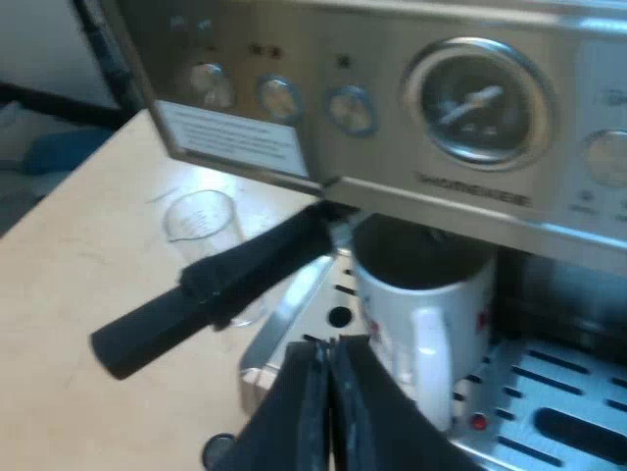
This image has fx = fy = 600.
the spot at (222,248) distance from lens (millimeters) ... 429
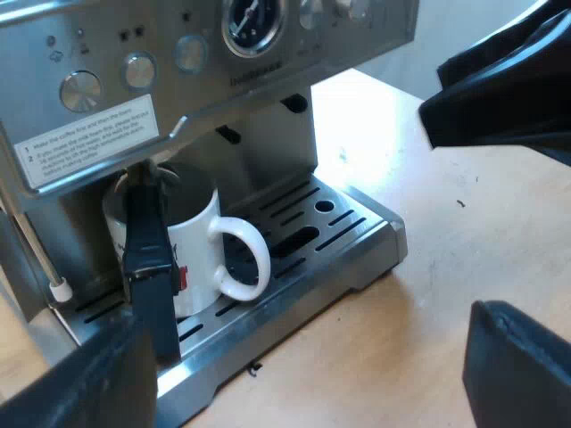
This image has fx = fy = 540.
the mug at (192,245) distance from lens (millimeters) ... 379
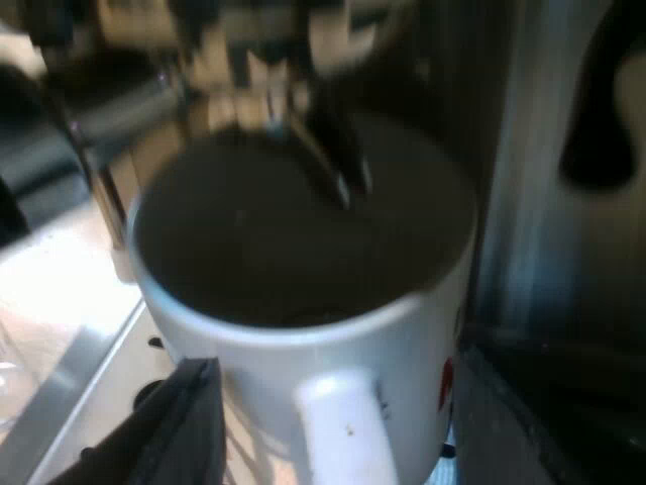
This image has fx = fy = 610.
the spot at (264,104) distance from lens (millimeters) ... 119
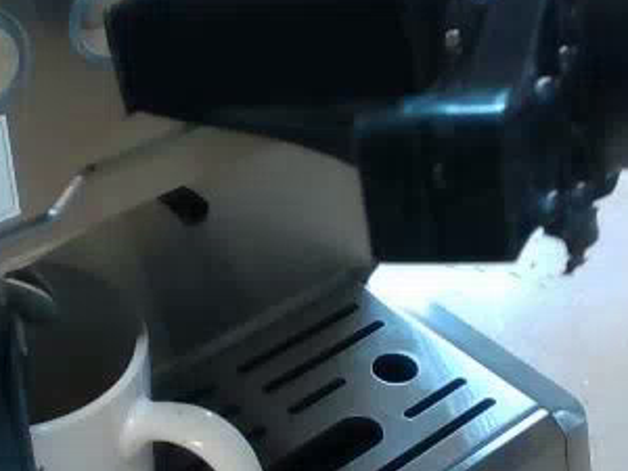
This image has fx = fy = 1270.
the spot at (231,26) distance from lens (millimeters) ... 230
